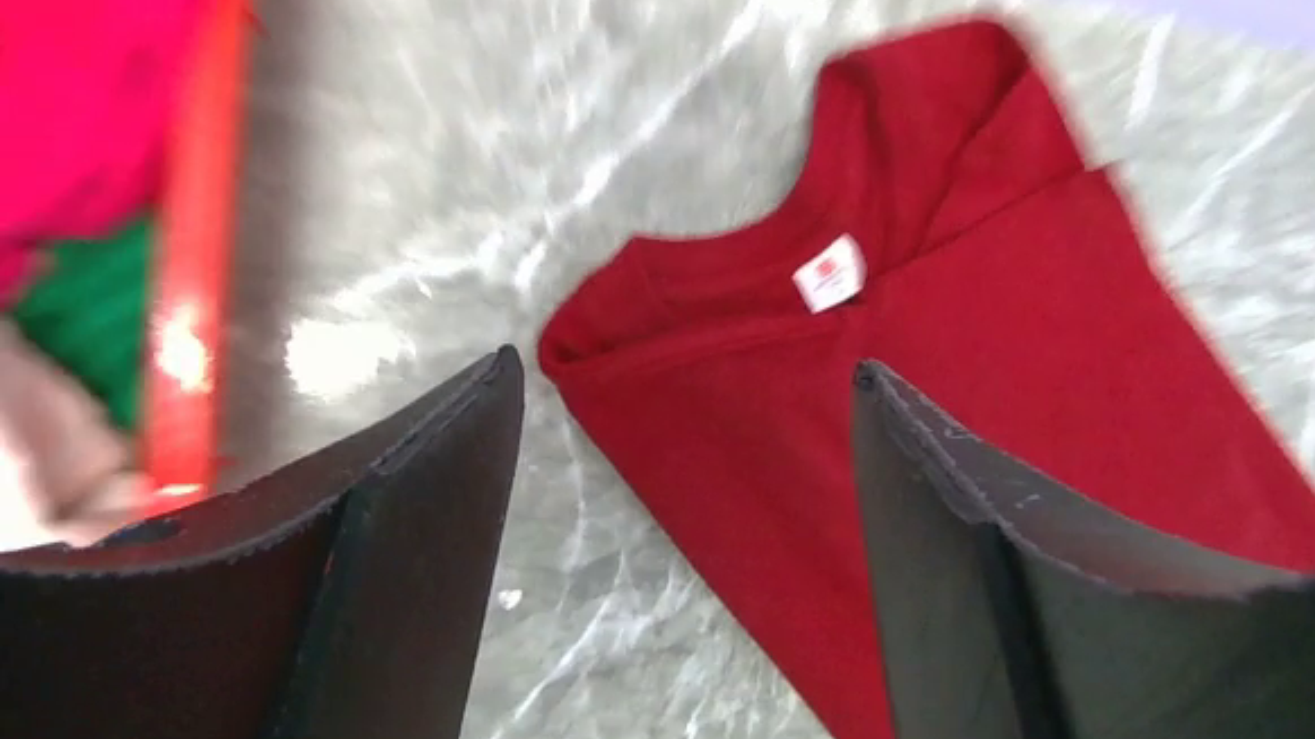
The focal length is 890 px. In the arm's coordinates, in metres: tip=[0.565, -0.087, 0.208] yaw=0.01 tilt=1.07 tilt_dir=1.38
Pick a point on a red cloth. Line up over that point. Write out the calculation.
Red cloth: pixel (1011, 299)
Where the gripper would land: (531, 394)
Error right in the picture ≈ 0.201 m
Error up in the picture ≈ 0.044 m
Picture right, in the arm's axes = (cos(yaw), sin(yaw)) = (cos(0.01), sin(0.01)) = (1.000, 0.010)
Picture up, in the arm's axes = (-sin(yaw), cos(yaw)) = (-0.010, 1.000)
Move = error right * picture right + error up * picture up = 0.201 * (1.000, 0.010) + 0.044 * (-0.010, 1.000) = (0.201, 0.046) m
Target = tip + move = (0.565, -0.087) + (0.201, 0.046) = (0.766, -0.041) m
Distance to move = sqrt(0.201^2 + 0.046^2) = 0.206 m
Lined up before moving (within 0.02 m)? 0.206 >= 0.02, so no
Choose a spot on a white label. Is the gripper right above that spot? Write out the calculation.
White label: pixel (830, 276)
Where the gripper would land: (531, 394)
Error right in the picture ≈ 0.114 m
Error up in the picture ≈ 0.049 m
Picture right, in the arm's axes = (cos(yaw), sin(yaw)) = (cos(0.01), sin(0.01)) = (1.000, 0.010)
Picture up, in the arm's axes = (-sin(yaw), cos(yaw)) = (-0.010, 1.000)
Move = error right * picture right + error up * picture up = 0.114 * (1.000, 0.010) + 0.049 * (-0.010, 1.000) = (0.114, 0.050) m
Target = tip + move = (0.565, -0.087) + (0.114, 0.050) = (0.679, -0.037) m
Distance to move = sqrt(0.114^2 + 0.050^2) = 0.124 m
Lined up (within 0.02 m)? 0.124 >= 0.02, so no
